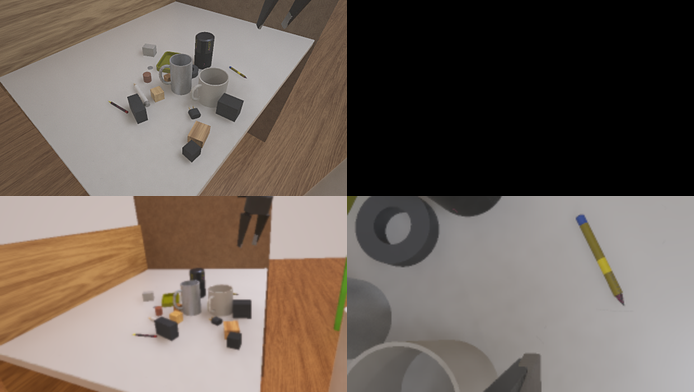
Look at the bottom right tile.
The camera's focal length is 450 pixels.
Estimate the distance between the camera and the pen at (600, 257). Report lengths in centimeters. Number only.
36.5

Is point (679, 234) more than 80 centimetres from where the picture was taken? (Y/N)
N.

Where along the depth axis is point (665, 205), counting from the camera in centimeters? Number only.
36.4

I want to know how far point (357, 273) is from the camera. Report lengths in centimeters. Number only.
42.1

Does the camera see point (473, 369) from a shorter distance than point (479, 271)? (Y/N)
Y.

Depth estimate for point (659, 327), please. Report lengths in centimeters. Number only.
35.6

